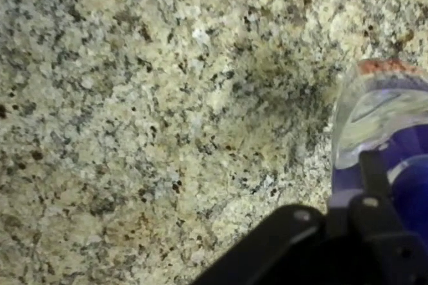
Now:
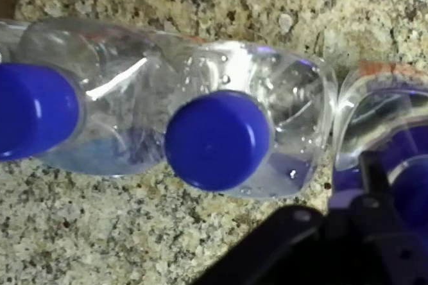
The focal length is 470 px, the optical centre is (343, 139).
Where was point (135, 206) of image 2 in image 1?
[14, 6]
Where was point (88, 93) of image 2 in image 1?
out of view
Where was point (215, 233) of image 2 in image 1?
[97, 32]
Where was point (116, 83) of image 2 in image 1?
out of view
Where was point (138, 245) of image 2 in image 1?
[21, 47]
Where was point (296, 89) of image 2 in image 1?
out of view
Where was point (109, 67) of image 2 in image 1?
out of view
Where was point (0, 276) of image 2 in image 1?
out of view
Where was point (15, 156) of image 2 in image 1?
out of view
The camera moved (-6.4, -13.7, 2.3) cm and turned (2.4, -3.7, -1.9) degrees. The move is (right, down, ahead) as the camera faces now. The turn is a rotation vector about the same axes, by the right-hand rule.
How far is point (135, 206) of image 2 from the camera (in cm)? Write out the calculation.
In image 1: (14, 6)
Lens distortion: small
With the camera's turn undone = (14, 6) rotated by (-2.4, 3.7, 1.9) degrees = (65, 22)
Parallax in y = 22 - 206 = -184 px
Pixels from centre = 22 - 139 = -117 px
Depth = (focal length * move down - pixels from centre * move ahead) / parallax = (470 * (-13.7) - (-117) * 2.3) / (-184) = (-6439 - (-269.1)) / (-184) = -6169.9 / (-184) = 33.5 cm
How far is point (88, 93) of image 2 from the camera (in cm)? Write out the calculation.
In image 1: out of view, so can't triangulate
Depth ≈ 16.8 cm
